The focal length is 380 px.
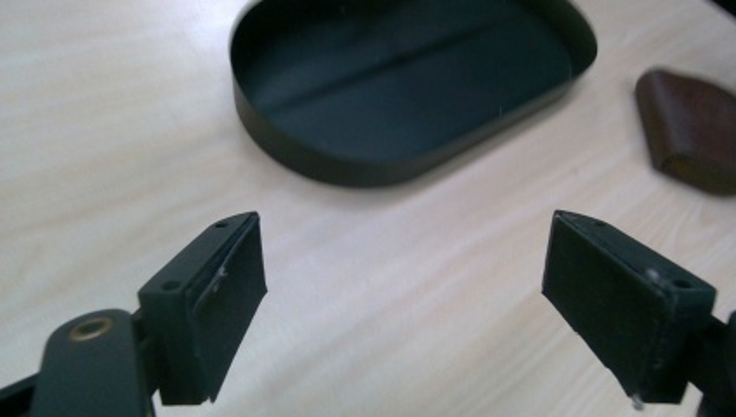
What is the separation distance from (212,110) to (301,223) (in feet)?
0.30

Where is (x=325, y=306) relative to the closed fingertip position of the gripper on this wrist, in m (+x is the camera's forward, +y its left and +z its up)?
(0.068, 0.030, -0.040)

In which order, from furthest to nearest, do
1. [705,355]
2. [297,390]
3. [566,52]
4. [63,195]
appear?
[566,52] → [63,195] → [297,390] → [705,355]

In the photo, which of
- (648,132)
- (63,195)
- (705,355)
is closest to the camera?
(705,355)

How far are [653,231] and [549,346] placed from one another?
124 mm

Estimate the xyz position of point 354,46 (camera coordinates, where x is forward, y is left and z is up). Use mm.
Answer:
(275, 10, 119)

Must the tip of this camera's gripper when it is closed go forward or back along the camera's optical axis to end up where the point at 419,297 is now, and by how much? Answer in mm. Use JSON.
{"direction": "forward", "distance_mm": 80}

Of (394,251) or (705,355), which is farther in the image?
(394,251)

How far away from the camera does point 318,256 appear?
19.3 centimetres

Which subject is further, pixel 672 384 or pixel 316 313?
pixel 316 313

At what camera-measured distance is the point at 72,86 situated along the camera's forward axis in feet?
0.70

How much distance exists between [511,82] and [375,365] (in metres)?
0.23

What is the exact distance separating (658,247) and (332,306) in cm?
21.6

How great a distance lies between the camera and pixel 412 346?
7.11 inches

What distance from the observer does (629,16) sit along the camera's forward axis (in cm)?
39.1

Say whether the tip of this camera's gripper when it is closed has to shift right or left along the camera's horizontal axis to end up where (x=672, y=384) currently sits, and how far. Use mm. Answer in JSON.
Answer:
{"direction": "right", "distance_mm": 44}

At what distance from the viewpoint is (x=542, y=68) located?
1.013 ft

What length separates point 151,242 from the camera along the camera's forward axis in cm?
18.0

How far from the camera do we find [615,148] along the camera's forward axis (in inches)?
11.11

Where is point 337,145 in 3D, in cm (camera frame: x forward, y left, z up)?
(23.1, 1.9, 3.9)

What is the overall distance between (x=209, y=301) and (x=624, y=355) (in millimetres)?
79

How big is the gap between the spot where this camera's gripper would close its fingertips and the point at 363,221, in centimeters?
9.6

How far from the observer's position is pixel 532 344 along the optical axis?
0.633 ft

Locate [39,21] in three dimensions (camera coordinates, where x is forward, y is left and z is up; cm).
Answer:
(22.9, 20.1, 11.4)

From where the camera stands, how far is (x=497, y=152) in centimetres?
25.5

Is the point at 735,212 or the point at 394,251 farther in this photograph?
the point at 735,212

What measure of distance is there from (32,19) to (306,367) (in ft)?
0.87
